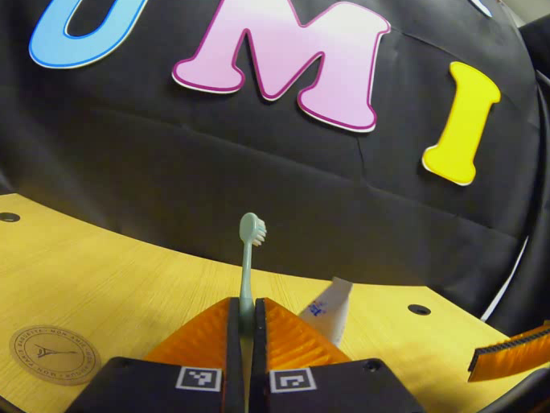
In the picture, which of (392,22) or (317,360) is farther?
(392,22)

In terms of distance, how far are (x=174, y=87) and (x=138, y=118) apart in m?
0.087

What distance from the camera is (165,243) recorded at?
0.455 m

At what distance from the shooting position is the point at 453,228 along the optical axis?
1.656 feet

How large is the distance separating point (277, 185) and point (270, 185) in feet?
0.040

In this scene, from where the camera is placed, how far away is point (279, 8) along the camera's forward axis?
1.081 ft

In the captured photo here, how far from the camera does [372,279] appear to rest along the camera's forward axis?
1.743 ft

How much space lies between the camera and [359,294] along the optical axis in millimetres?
481

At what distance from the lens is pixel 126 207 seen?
0.422 metres

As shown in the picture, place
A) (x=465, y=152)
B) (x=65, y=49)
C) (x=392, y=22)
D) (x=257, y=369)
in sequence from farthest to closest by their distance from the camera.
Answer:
(x=465, y=152), (x=392, y=22), (x=65, y=49), (x=257, y=369)

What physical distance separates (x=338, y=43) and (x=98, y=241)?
593 mm

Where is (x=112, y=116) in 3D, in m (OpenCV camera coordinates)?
(-0.279, -0.174, 0.356)

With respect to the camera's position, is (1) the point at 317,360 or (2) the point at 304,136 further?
(2) the point at 304,136

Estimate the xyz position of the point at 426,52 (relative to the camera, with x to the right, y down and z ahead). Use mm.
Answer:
(337, -357, 384)

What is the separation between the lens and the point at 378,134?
16.61 inches

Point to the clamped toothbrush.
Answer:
(248, 254)

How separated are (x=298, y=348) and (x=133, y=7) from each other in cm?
57.8

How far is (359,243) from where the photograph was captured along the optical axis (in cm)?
48.4
